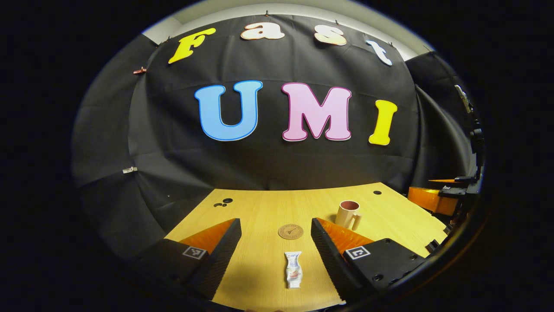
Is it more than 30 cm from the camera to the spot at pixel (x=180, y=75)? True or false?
True.
